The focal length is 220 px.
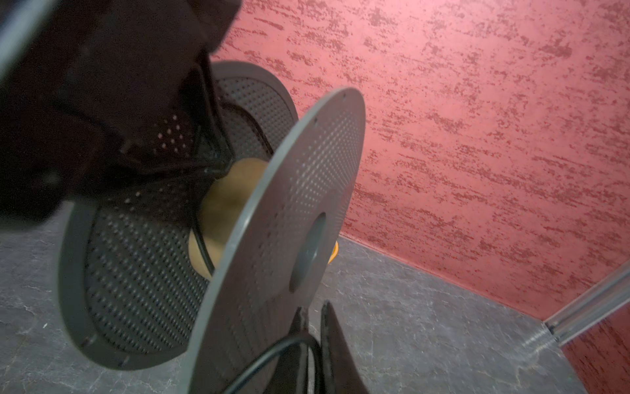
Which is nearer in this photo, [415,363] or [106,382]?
[106,382]

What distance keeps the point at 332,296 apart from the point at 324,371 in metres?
0.40

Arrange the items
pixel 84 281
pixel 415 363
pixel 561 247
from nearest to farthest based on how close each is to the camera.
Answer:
pixel 84 281 → pixel 415 363 → pixel 561 247

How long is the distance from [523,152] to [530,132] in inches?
1.34

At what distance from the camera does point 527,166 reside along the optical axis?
0.42 meters

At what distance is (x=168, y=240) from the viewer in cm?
11.6

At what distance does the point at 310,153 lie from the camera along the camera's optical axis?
3.41 inches

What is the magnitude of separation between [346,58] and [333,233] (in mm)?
365

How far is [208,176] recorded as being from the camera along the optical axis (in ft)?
0.39

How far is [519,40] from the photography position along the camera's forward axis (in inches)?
13.73

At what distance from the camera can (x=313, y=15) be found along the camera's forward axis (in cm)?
41.1

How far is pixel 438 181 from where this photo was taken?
475 millimetres

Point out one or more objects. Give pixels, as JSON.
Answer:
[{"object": "outer flange", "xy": [289, 221]}, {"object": "cable", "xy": [268, 353]}]

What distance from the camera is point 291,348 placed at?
69 millimetres

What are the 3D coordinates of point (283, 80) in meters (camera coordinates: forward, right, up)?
(0.477, -0.060, 0.223)

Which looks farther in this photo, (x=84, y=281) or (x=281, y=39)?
(x=281, y=39)

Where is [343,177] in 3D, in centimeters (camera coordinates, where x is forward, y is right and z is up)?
(14.7, 2.2, 0.9)

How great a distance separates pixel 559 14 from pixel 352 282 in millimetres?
529
